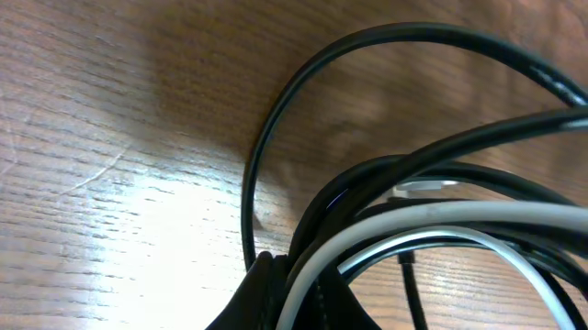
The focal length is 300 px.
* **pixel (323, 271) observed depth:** 8 centimetres
